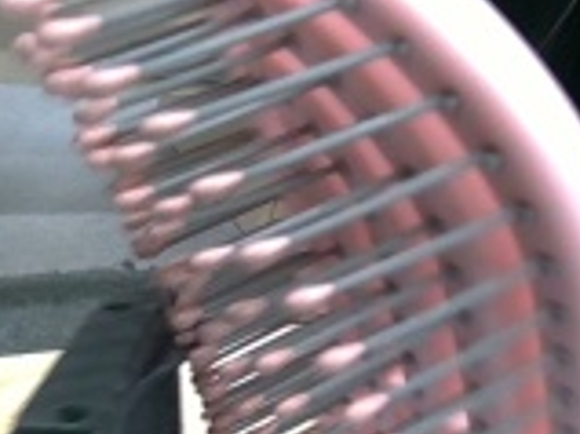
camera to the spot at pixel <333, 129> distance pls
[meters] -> 0.084 meters.
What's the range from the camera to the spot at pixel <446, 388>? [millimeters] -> 85 millimeters.
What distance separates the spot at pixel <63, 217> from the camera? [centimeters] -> 161.3 centimeters.
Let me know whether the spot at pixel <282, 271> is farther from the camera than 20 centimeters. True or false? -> False.
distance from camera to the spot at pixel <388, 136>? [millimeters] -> 82 millimeters.
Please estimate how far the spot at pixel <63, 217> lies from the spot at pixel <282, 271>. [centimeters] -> 159.1 centimeters.
